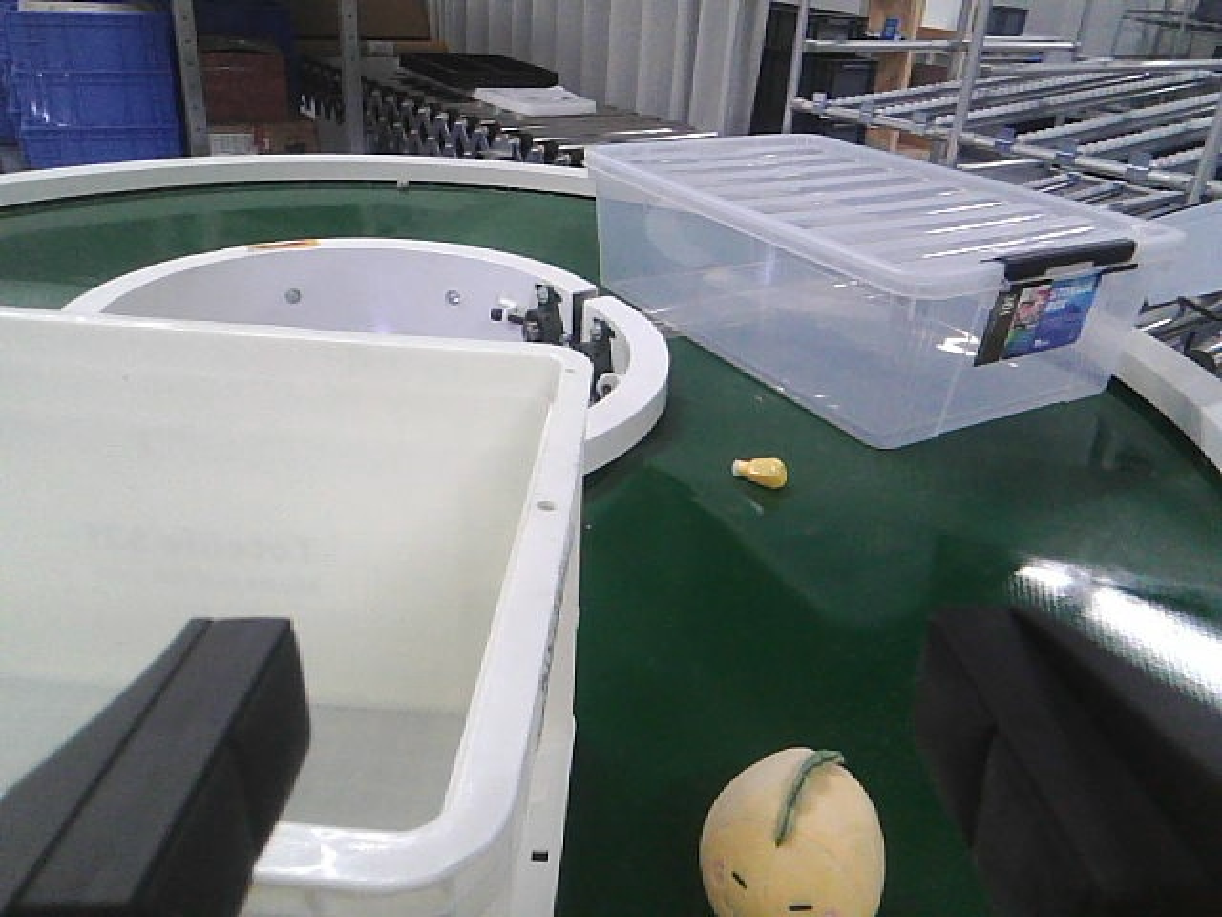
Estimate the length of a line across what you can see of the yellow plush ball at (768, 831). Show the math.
Actual size ~ 7.6 cm
Edge pixels: (701, 831), (883, 831)
Size in pixels = 883 - 701 = 182 px
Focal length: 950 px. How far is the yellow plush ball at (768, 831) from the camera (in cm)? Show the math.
Depth = focal length * actual size / size in pixels = 950 * 7.6 / 182 = 39.7 cm
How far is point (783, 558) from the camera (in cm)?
68.7
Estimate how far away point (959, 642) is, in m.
0.113
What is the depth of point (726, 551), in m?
0.689
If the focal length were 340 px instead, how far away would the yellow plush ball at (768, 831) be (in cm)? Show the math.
Depth = focal length * actual size / size in pixels = 340 * 7.6 / 182 = 14.2 cm
